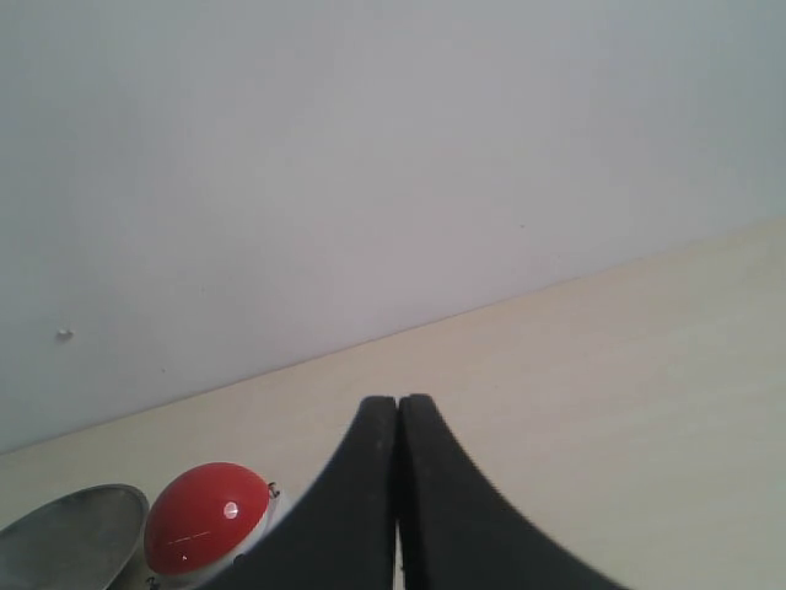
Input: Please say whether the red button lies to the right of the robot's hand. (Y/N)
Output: N
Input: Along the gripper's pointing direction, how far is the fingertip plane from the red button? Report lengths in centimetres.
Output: 22.5 centimeters
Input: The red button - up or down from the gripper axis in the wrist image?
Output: down
